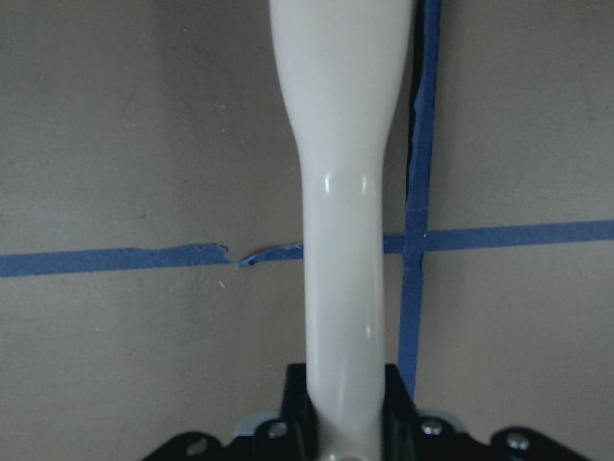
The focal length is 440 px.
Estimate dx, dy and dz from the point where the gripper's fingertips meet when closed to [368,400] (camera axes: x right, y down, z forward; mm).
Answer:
(6, -10, -31)

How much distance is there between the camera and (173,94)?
168 mm

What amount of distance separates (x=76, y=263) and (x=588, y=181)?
0.225 meters

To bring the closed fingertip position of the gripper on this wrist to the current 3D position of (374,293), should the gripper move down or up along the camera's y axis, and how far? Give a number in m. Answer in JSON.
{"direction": "up", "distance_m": 0.041}

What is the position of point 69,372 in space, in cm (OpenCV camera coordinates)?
(-11.4, 6.8, 20.7)

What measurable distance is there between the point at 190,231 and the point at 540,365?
0.188 meters

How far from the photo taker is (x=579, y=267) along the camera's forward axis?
21.0 cm

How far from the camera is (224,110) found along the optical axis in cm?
17.2

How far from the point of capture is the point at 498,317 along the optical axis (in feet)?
0.710

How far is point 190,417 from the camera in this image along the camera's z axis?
22.2 cm

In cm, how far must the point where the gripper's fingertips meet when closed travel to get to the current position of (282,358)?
6.1

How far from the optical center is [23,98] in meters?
0.164

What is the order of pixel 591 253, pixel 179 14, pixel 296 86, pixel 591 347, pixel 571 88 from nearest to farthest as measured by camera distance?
pixel 296 86 → pixel 179 14 → pixel 571 88 → pixel 591 253 → pixel 591 347

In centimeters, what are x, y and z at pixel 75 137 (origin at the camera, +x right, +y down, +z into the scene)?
(-9.1, -3.5, 17.0)

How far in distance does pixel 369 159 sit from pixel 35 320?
0.167m

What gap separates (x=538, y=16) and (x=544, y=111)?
0.120ft

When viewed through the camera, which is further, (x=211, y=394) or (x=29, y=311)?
(x=211, y=394)

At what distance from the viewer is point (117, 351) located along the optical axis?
0.673ft

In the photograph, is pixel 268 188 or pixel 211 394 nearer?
pixel 268 188

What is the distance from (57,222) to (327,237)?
0.399ft

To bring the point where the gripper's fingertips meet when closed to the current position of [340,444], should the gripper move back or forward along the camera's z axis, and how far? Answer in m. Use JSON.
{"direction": "back", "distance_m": 0.032}

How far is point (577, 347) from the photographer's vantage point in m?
0.227

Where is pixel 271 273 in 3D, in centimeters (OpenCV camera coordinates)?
(-1.8, 2.0, 19.8)

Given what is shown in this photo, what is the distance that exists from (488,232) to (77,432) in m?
0.221

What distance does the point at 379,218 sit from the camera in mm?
132

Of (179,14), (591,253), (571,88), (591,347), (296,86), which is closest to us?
(296,86)
